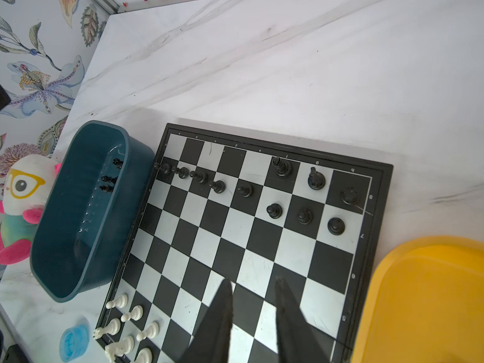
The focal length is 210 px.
<question>What's the approach-axis offset to the yellow bin at [443, 284] from the fingertips?
A. 53 mm B. 36 mm</question>
<answer>A.</answer>
<question>In this wrist-cam shot, is the yellow bin at [443, 284] on the left or the right side of the fingers?
A. left B. right</question>
<answer>B.</answer>
